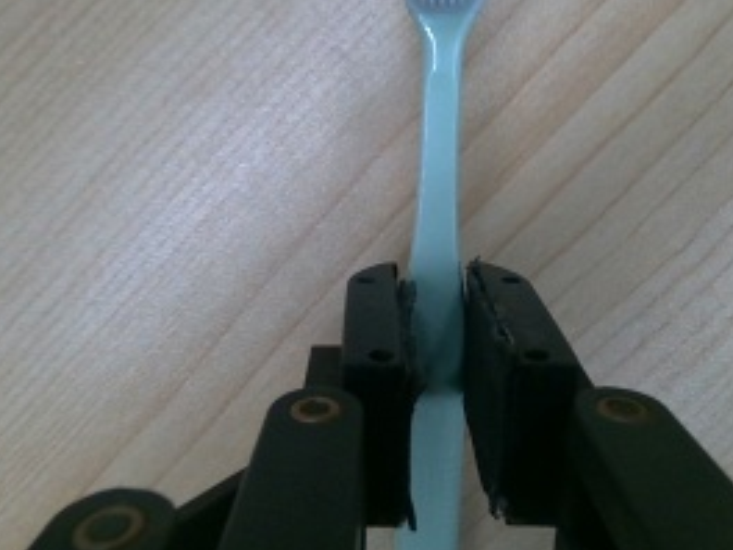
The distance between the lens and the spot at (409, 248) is 112 millimeters.
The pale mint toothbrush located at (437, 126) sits 114 millimeters from the camera.
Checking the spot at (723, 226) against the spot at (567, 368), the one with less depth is the spot at (567, 368).
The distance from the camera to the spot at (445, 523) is 111 millimeters.
